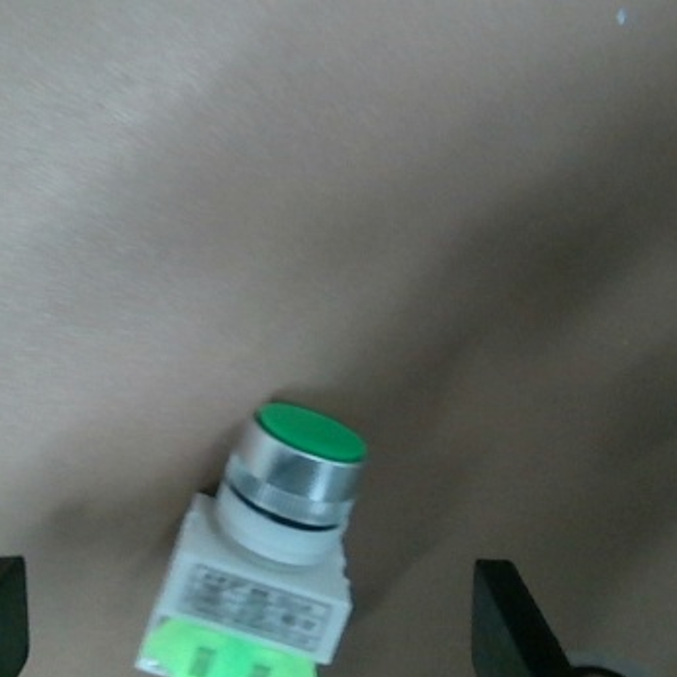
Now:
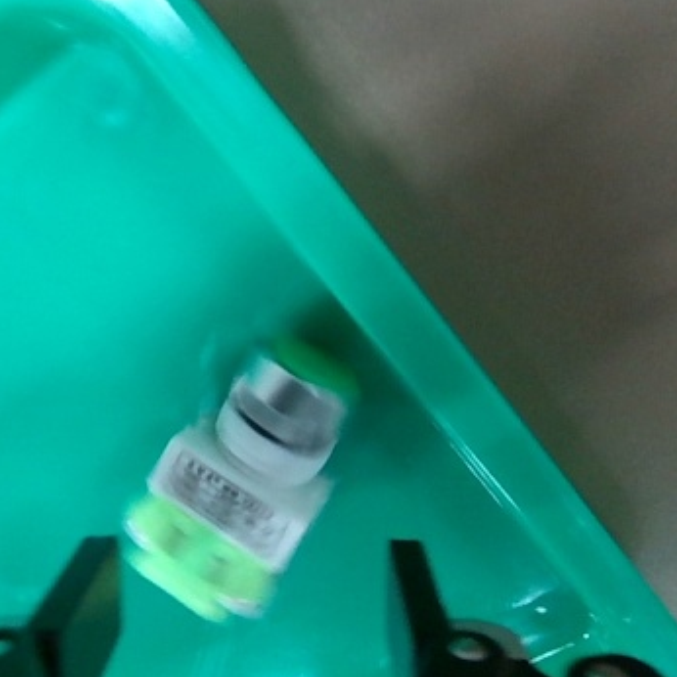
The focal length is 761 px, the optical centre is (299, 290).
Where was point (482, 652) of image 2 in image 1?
on the gripper
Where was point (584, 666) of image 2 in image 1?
on the gripper
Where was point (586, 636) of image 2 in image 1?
out of view
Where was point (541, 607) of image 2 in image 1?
out of view
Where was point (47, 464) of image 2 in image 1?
out of view
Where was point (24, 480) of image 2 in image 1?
out of view
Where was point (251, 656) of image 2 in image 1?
out of view
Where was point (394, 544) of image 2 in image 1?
on the gripper
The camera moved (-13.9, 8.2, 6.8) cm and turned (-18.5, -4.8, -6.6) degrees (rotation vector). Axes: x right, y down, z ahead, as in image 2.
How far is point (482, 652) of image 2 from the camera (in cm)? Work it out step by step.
In image 1: it moves with the camera, so can't triangulate
Depth ≈ 11.2 cm
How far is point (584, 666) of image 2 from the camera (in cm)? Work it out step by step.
In image 1: it moves with the camera, so can't triangulate
Depth ≈ 10.8 cm
